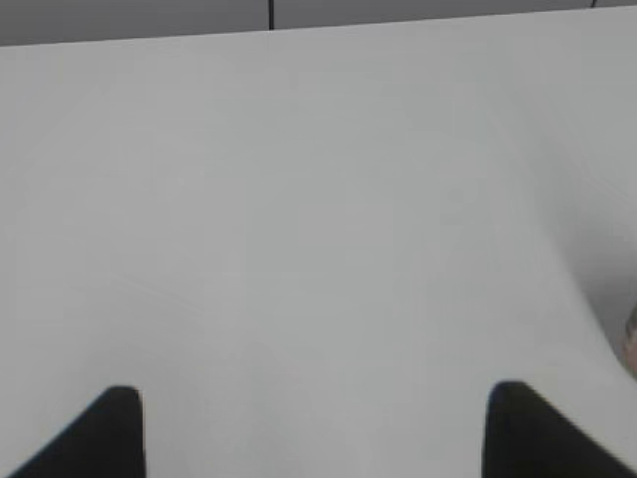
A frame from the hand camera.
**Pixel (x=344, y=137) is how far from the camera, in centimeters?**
58.8 centimeters or so.

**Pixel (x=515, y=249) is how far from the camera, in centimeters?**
50.5 centimeters or so.

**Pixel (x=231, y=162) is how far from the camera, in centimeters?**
56.2 centimeters or so.

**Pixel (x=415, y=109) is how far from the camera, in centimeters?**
61.8 centimeters or so.

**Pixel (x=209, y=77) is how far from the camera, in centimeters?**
64.4 centimeters or so.

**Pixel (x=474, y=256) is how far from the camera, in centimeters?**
49.8 centimeters or so.

